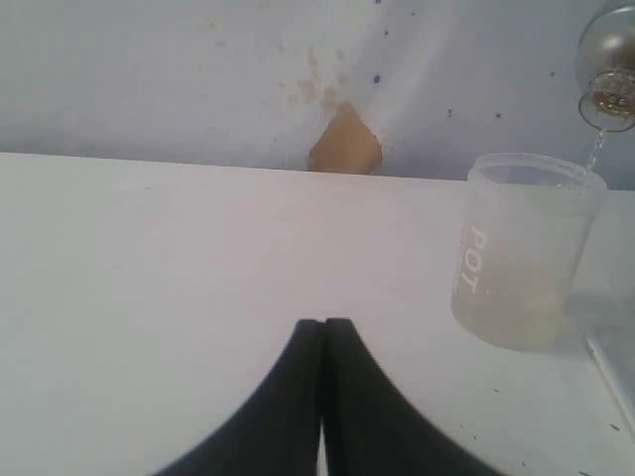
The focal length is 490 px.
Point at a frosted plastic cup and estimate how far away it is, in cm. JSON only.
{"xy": [534, 203], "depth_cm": 33.2}
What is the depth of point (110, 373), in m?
0.35
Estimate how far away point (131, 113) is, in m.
0.67
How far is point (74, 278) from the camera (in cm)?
43.9
